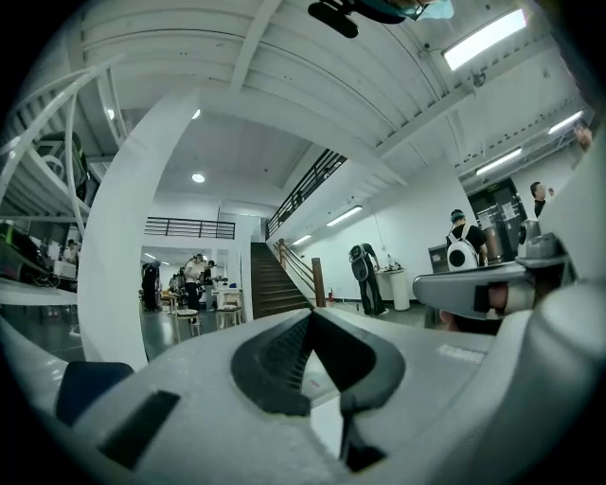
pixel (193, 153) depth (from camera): 4.0 m
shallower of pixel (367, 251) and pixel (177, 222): pixel (367, 251)
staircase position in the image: (276, 289)
